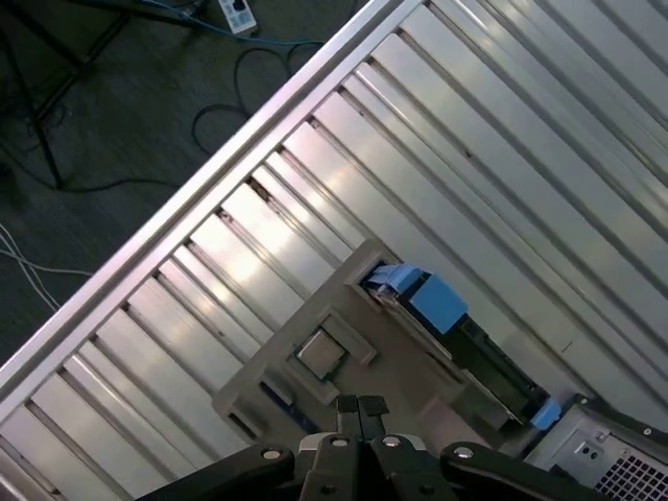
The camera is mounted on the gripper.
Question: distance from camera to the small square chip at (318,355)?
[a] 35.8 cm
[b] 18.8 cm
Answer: a

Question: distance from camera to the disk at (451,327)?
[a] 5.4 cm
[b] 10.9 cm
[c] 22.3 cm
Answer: c

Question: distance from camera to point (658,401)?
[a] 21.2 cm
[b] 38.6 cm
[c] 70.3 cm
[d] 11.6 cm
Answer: b

